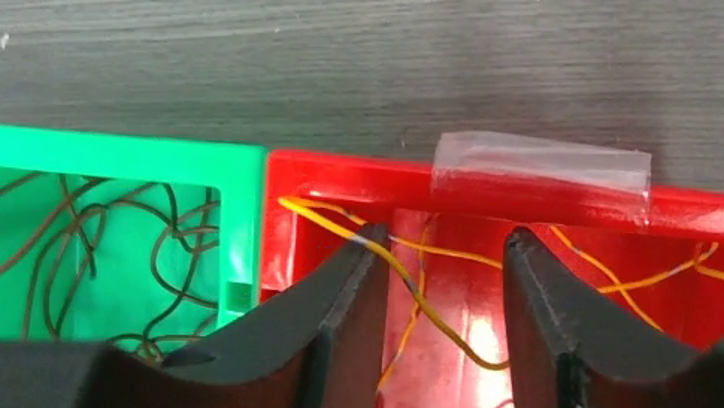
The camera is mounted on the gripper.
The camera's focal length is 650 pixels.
Input: How far from the tips of my gripper is the red plastic bin @ (x=442, y=398)? Answer in a sentence.
Output: The red plastic bin @ (x=442, y=398) is located 94 millimeters from the end effector's fingertips.
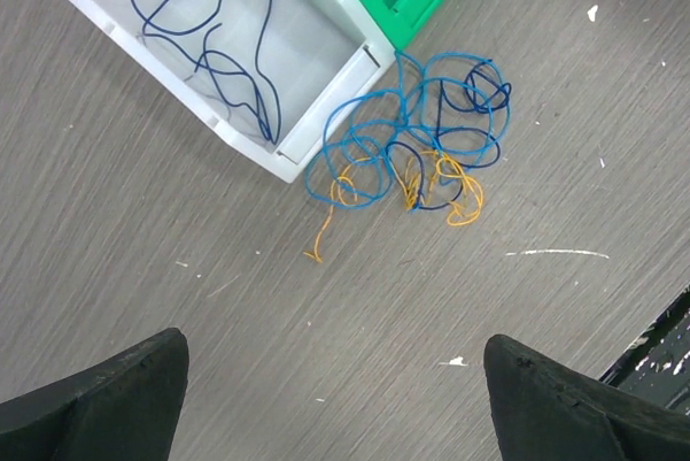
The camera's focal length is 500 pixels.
Input: How far from the tips of my gripper is the white bin @ (x=326, y=48)? Answer in a sentence.
Output: The white bin @ (x=326, y=48) is located 299 millimeters from the end effector's fingertips.
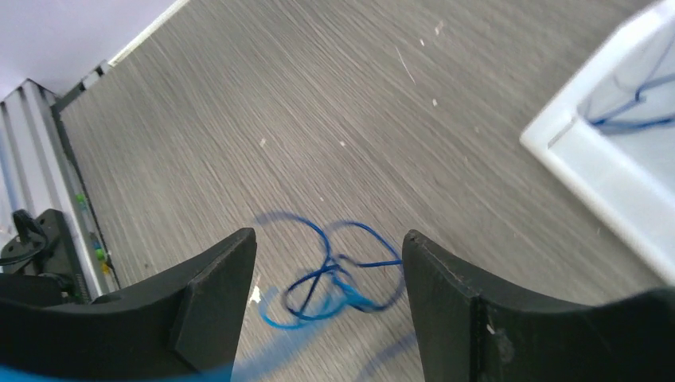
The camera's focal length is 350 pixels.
Input: How far from the tips of my gripper is the white bin @ (x=598, y=135)? Answer in a sentence.
Output: The white bin @ (x=598, y=135) is located 143 millimeters from the end effector's fingertips.
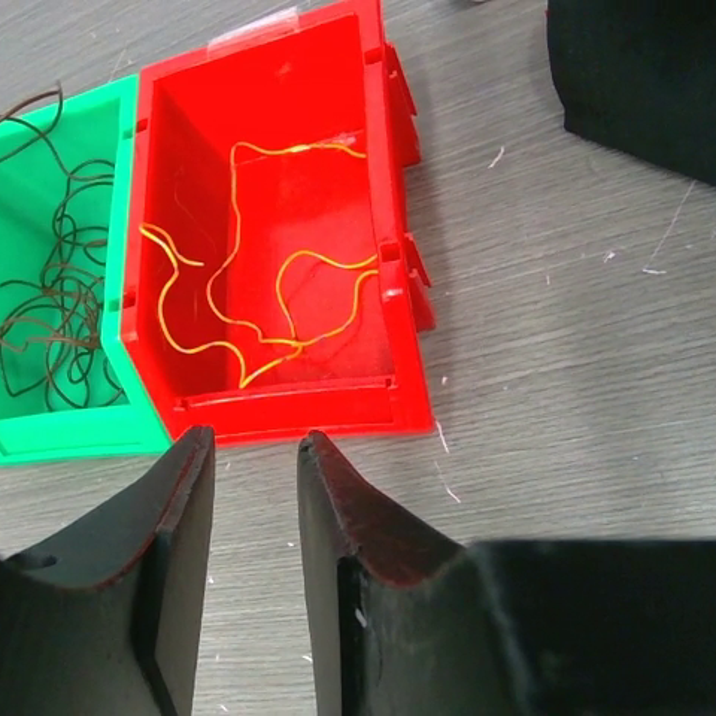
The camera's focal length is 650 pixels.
Input: How far from the tips of my gripper is the red plastic bin @ (x=293, y=85)? Answer in a sentence.
Output: The red plastic bin @ (x=293, y=85) is located 226 millimeters from the end effector's fingertips.
